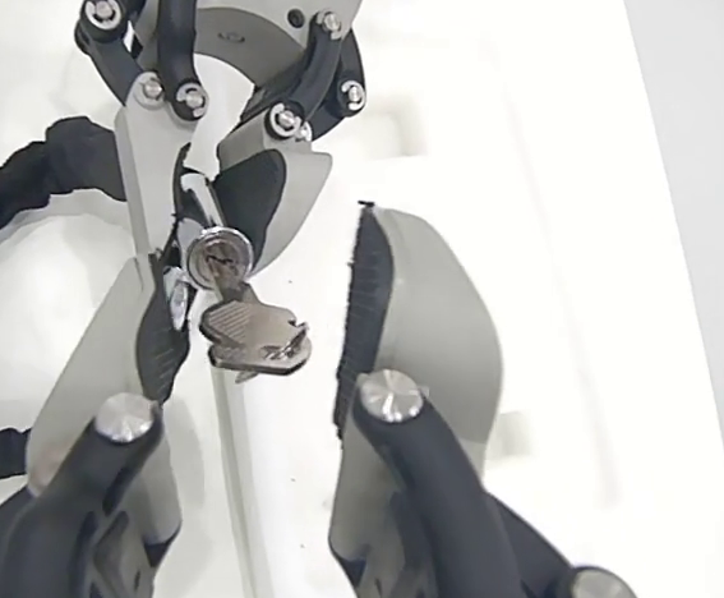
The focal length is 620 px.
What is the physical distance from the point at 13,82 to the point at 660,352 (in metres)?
0.42

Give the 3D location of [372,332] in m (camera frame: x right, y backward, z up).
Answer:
(0.001, -0.095, -0.005)

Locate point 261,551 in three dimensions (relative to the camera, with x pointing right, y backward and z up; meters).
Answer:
(-0.047, -0.269, -0.111)

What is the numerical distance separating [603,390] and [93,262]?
301 millimetres

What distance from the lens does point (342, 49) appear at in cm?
18.8

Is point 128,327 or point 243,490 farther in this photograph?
point 243,490

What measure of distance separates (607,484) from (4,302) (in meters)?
0.34

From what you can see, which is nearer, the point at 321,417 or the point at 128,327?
the point at 128,327

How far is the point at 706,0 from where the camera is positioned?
1.50 metres

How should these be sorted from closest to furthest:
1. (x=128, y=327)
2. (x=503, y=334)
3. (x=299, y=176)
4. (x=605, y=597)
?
(x=605, y=597), (x=128, y=327), (x=299, y=176), (x=503, y=334)

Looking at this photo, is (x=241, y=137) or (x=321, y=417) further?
(x=321, y=417)

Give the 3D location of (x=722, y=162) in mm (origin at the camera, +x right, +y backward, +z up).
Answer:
(788, -1398, 301)

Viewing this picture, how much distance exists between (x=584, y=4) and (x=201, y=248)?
0.41 metres

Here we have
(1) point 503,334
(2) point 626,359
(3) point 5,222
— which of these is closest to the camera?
(3) point 5,222

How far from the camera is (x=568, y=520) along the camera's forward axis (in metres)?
0.34

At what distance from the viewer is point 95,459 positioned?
0.07 meters

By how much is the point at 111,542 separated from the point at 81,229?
260 millimetres

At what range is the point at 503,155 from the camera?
1.160 feet

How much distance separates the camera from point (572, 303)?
14.92 inches

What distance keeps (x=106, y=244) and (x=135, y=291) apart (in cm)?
22.0

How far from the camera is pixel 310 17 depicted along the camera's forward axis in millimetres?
173

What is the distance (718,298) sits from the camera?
1310 mm

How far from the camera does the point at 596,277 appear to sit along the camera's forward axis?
39.7cm
